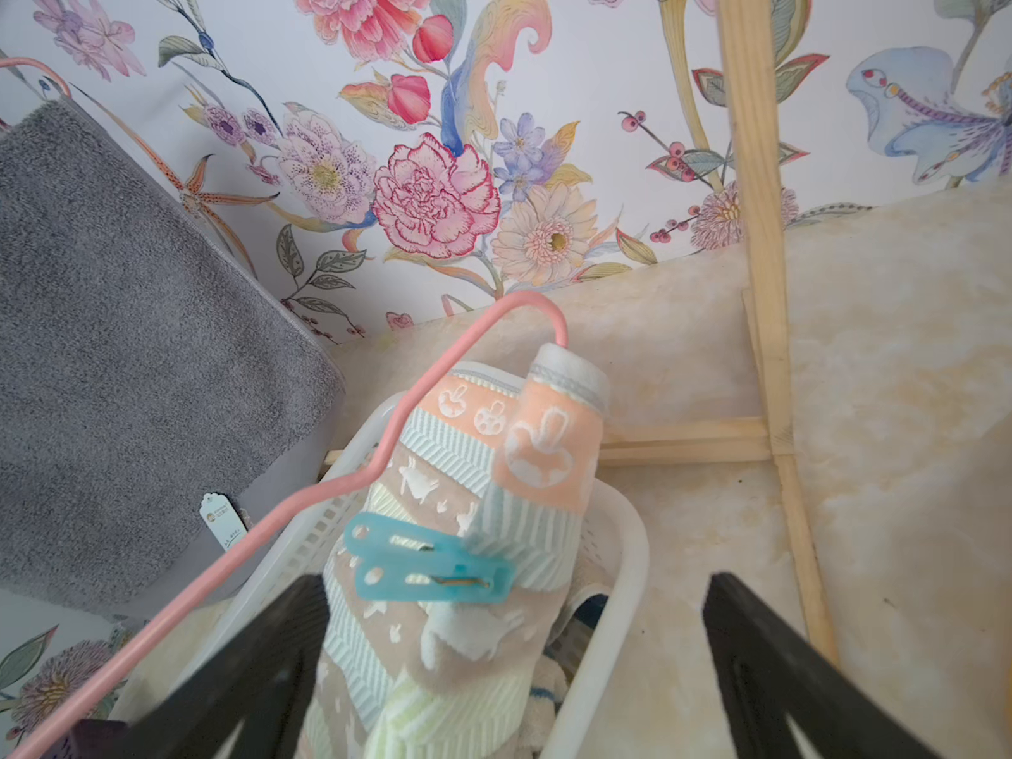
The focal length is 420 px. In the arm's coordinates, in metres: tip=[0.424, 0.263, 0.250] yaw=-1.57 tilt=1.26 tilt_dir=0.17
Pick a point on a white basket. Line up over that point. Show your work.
White basket: at (614, 533)
Going straight down, the gripper lands at: (704, 724)
Offset right in the image ≈ -0.010 m
Offset up in the image ≈ 0.067 m
Image right, in the arm's axes = (cos(yaw), sin(yaw)) = (cos(-1.57), sin(-1.57)) = (0.001, -1.000)
Image up, in the arm's axes = (-sin(yaw), cos(yaw)) = (1.000, 0.001)
Move = offset right · image right + offset up · image up = -0.010 · (0.001, -1.000) + 0.067 · (1.000, 0.001) = (0.067, 0.010) m
Goal = tip + move = (0.424, 0.263) + (0.067, 0.010) = (0.491, 0.273) m
Distance to move = √(0.067² + 0.010²) = 0.068 m
Lined up already (within 0.02 m)? 0.068 ≥ 0.02, so no
